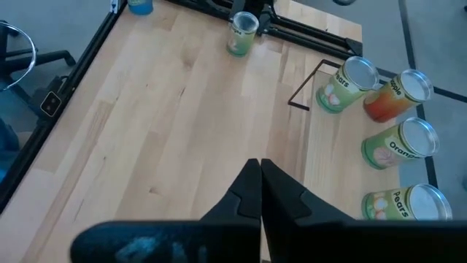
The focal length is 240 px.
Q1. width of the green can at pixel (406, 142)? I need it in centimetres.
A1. 6.2

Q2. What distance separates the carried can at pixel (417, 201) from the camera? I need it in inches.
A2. 13.3

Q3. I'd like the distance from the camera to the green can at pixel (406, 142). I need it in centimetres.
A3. 37.9

